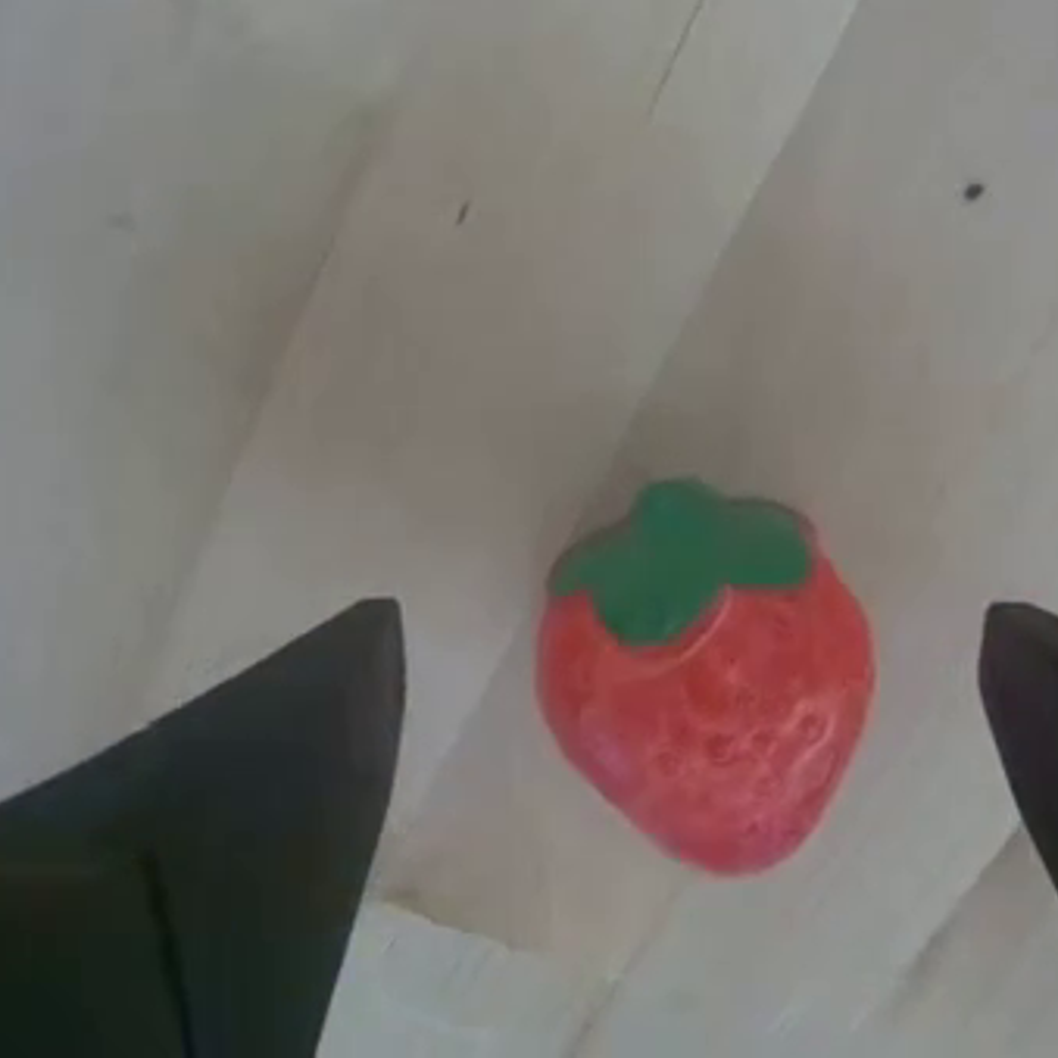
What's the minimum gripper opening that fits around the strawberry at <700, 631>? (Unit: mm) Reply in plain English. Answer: 42 mm, roughly.
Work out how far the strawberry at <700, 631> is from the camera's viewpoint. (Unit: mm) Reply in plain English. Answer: Depth: 113 mm.
